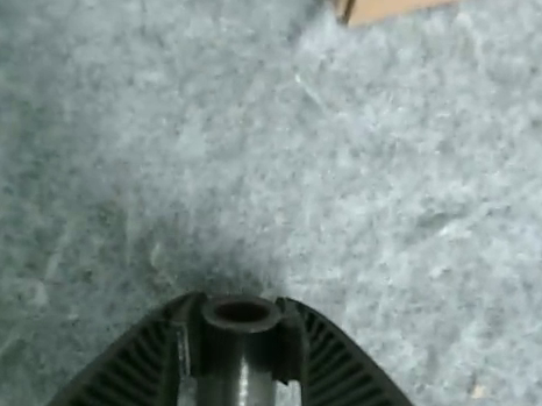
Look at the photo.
Query: Which lies at the greater depth: the point at (500, 314) or the dark sleeve at (237, 379)?
Result: the point at (500, 314)
Query: distance from camera to the point at (95, 280)?
Result: 13.1 cm
Query: distance camera the point at (135, 95)
Result: 13.9 cm
Query: Please report the distance between the lens and the point at (76, 200).
Result: 13.4 cm
Query: How far is the point at (195, 1) from where the picture was taken?
Result: 14.4 cm
